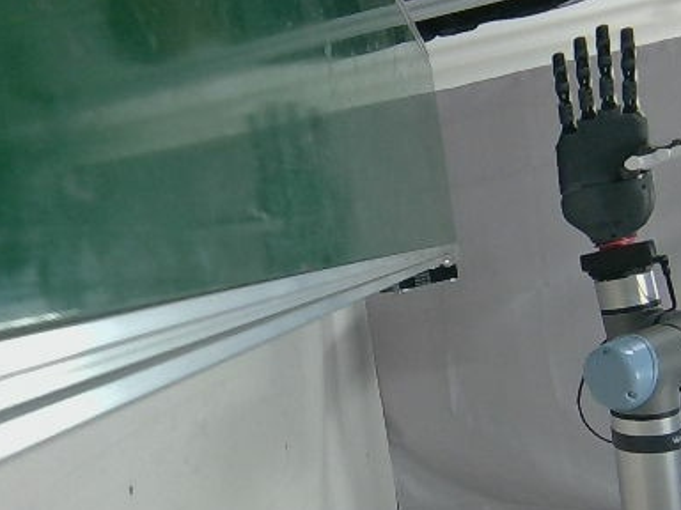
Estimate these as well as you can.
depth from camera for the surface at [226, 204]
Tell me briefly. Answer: The surface at [226, 204] has a depth from the camera of 23.5 centimeters.
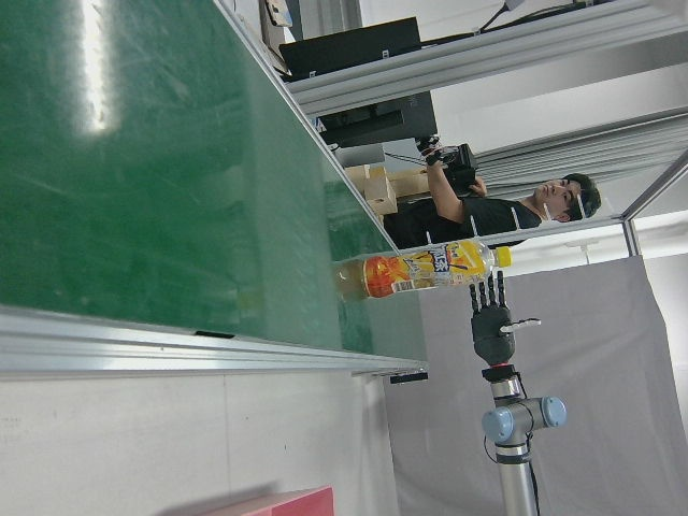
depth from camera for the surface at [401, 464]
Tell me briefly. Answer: The surface at [401, 464] has a depth from the camera of 169.5 centimeters.
